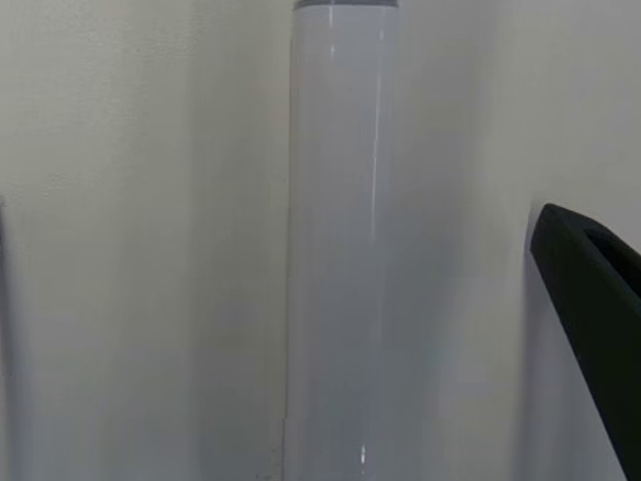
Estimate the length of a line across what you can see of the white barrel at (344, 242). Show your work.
Physical size: about 1.7 cm
Opposite edges: (288, 240), (383, 245)
Size in the image = sqrt((383 - 288)^2 + (245 - 240)^2) = 95 px
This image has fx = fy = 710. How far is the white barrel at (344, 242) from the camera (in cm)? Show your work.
Depth = focal length * physical size / size in the image = 710 * 1.7 / 95 = 12.7 cm
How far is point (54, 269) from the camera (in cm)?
13.4
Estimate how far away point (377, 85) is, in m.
0.116
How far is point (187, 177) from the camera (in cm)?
13.0
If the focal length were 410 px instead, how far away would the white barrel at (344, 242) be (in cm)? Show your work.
Depth = focal length * physical size / size in the image = 410 * 1.7 / 95 = 7.3 cm
